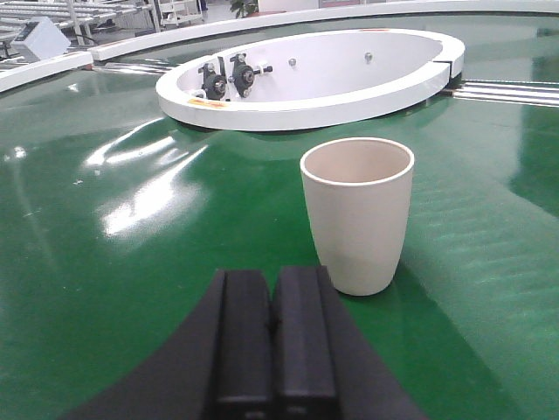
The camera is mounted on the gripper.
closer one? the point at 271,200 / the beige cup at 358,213 the beige cup at 358,213
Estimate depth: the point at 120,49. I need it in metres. 1.346 metres
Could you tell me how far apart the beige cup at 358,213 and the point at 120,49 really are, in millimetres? 1270 millimetres
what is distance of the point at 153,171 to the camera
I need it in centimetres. 56.8 centimetres
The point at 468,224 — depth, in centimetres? 38.7 centimetres
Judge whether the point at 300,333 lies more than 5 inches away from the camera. no
